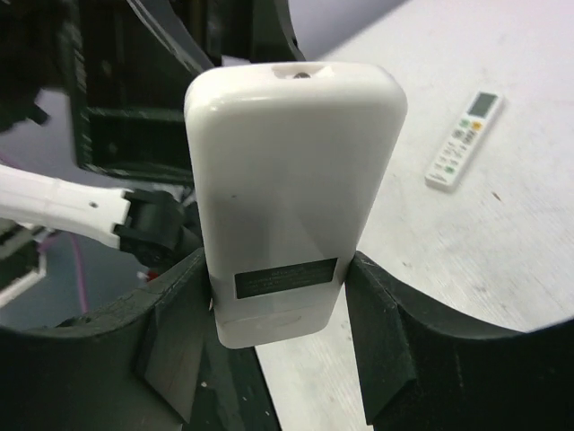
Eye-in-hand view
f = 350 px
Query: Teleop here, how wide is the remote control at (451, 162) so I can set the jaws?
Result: 3.7 cm
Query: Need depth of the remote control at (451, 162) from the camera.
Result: 42.9 cm
